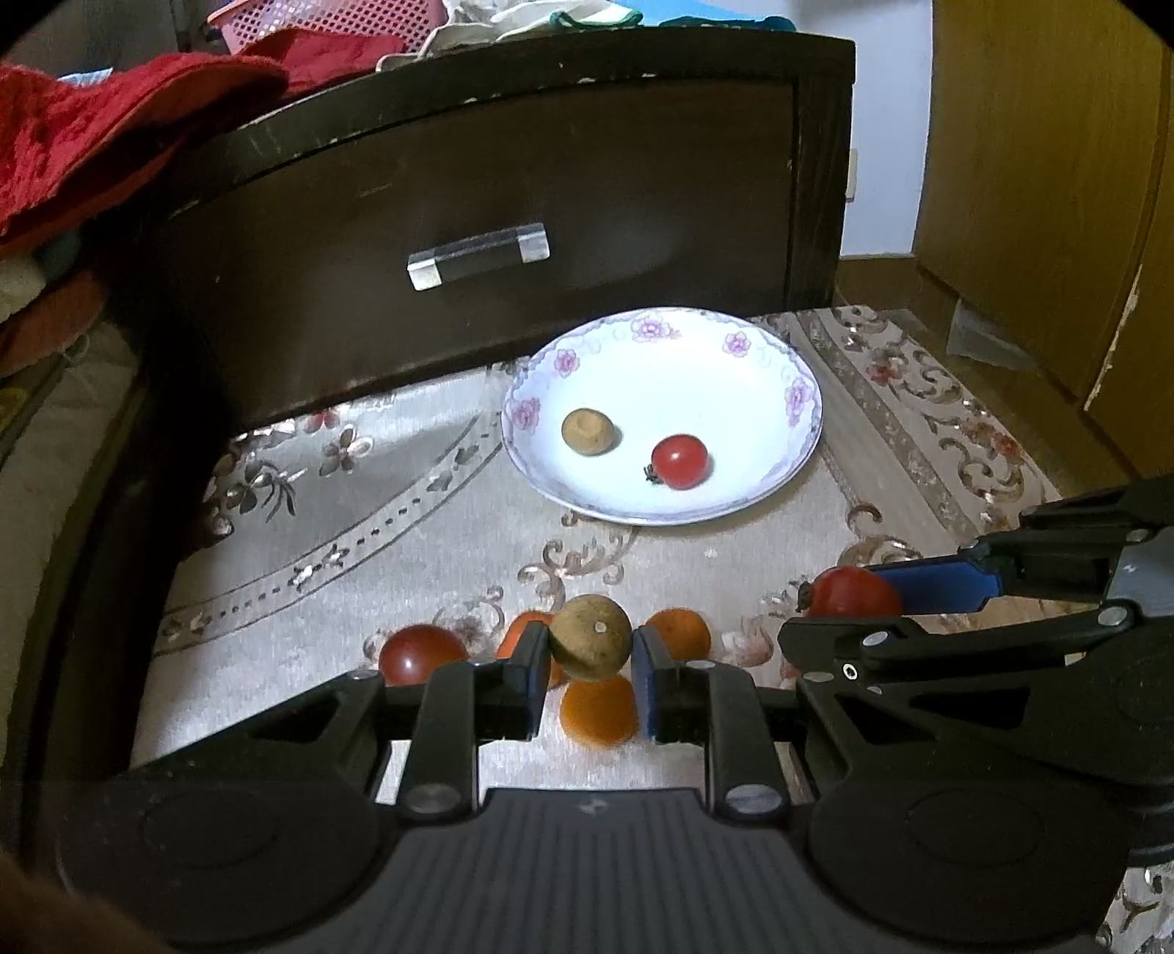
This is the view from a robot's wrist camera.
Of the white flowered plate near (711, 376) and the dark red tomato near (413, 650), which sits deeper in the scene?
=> white flowered plate
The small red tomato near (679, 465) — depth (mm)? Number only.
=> 271
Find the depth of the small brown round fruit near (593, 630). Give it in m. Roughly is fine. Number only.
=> 0.14
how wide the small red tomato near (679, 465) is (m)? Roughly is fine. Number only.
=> 0.03
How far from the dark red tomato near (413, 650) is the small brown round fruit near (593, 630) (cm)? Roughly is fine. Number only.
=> 10
